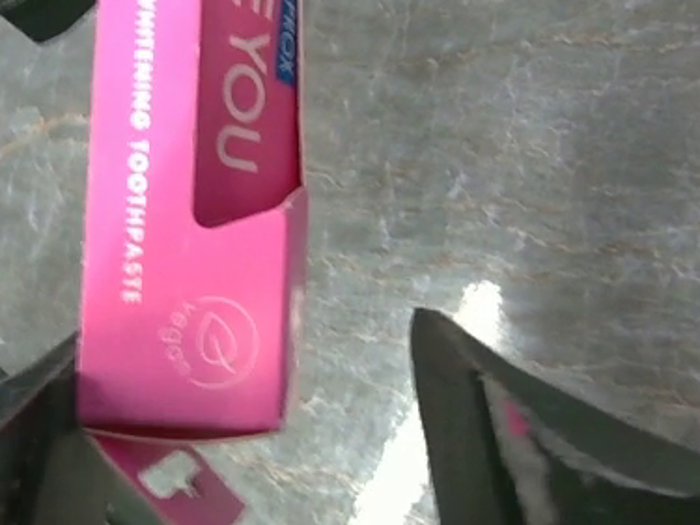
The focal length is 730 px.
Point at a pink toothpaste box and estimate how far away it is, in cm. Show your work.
Position in the image: (195, 206)
Endpoints: (93, 121), (300, 130)
Apparent size = √((300 − 93)² + (130 − 121)²) = 207 px
Real size ≈ 3.5 cm
Distance = focal length × real size ÷ apparent size = 730 × 3.5 ÷ 207 = 12.3 cm
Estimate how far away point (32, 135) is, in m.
0.406
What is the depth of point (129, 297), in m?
0.114
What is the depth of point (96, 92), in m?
0.118
